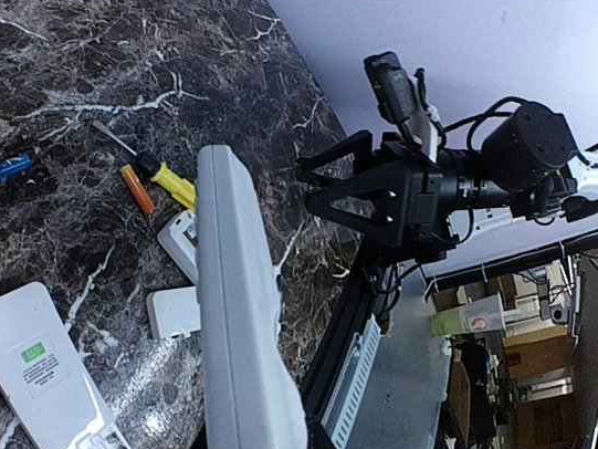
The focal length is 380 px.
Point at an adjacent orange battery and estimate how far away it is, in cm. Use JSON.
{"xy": [133, 181], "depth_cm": 28.9}
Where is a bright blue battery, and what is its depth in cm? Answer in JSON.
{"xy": [14, 165], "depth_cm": 21.4}
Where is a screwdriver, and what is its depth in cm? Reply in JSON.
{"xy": [181, 189], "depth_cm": 32.0}
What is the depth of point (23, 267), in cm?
21.2
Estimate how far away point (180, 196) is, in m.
0.323
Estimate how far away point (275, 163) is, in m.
0.479
